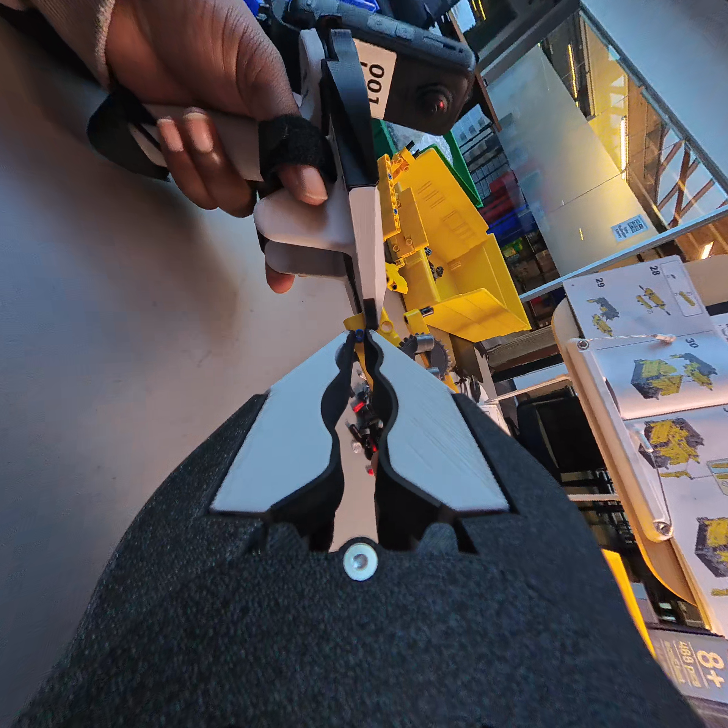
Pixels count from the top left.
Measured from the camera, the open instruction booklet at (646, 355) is 34.0 centimeters away.
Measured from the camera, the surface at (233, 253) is 21.5 centimeters away.
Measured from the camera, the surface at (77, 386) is 12.7 centimeters away.
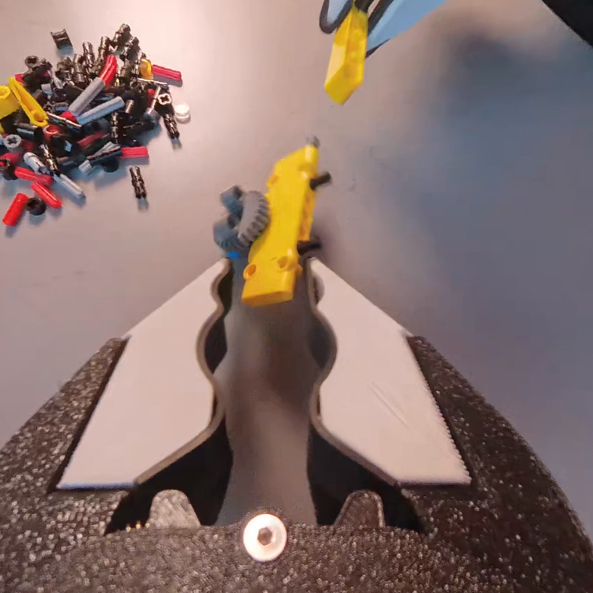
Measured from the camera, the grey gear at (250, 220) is 14.3 centimeters away.
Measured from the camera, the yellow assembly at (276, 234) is 14.1 centimeters away.
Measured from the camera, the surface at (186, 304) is 10.6 centimeters away.
